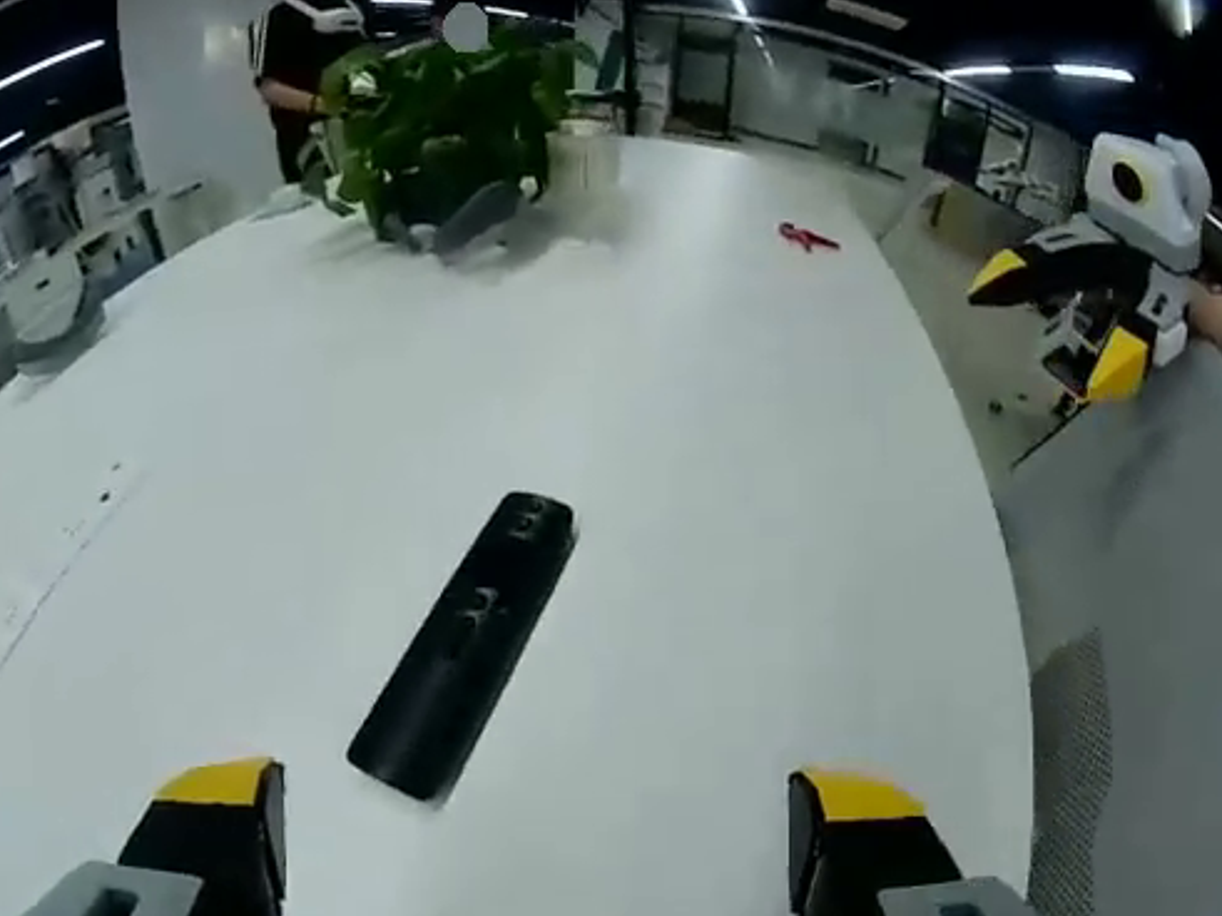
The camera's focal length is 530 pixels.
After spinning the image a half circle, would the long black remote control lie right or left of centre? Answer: Right
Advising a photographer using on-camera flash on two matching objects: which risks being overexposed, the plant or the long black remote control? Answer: The long black remote control
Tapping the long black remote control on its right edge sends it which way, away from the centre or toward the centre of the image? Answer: Away from the centre
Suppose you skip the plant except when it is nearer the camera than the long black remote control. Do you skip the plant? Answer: Yes
